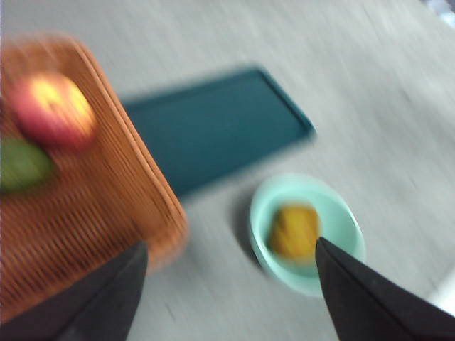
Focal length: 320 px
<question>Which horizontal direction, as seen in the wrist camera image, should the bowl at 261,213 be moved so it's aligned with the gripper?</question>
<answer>left</answer>
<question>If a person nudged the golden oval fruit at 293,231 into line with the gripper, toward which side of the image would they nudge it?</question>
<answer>left</answer>
